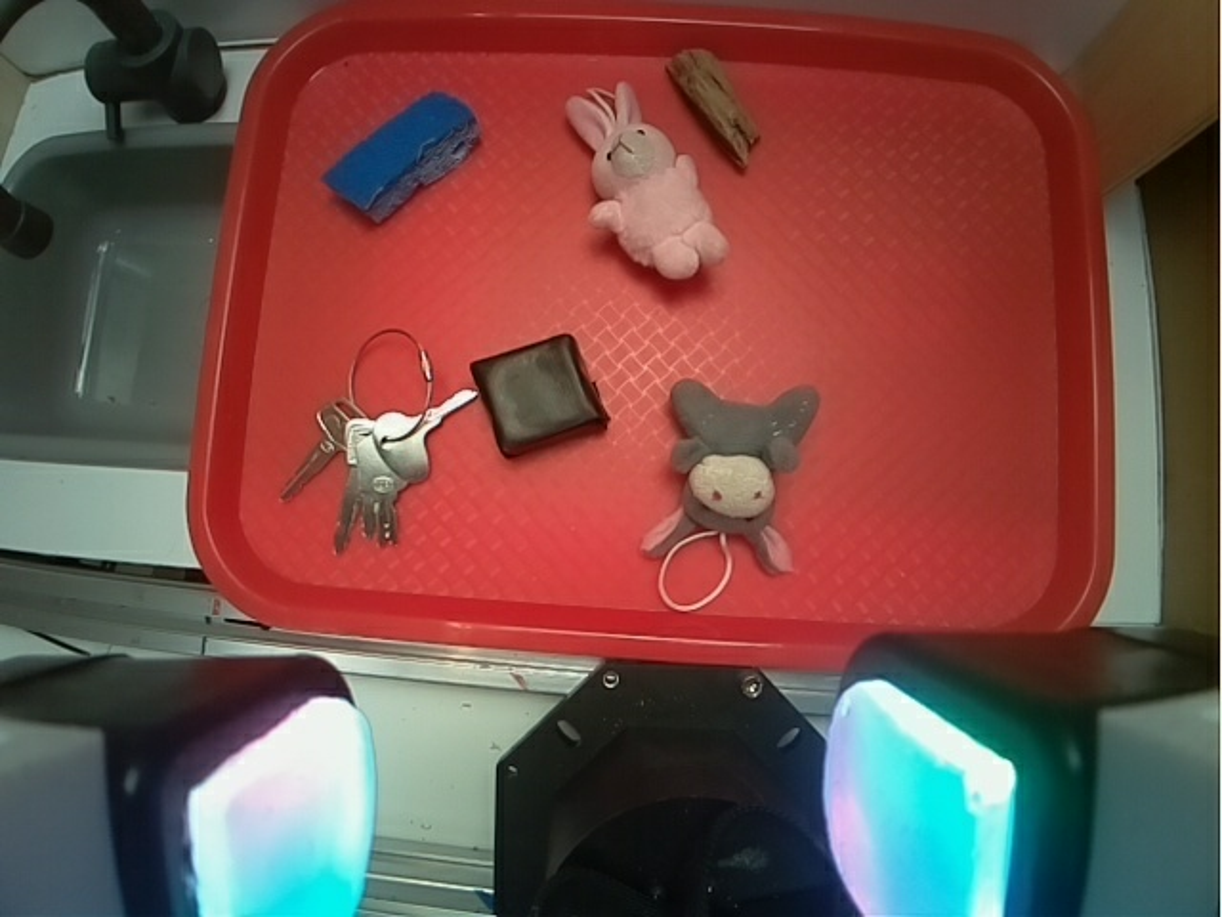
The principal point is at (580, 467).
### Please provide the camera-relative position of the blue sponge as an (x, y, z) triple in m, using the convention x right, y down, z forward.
(-0.084, -0.148, 0.294)

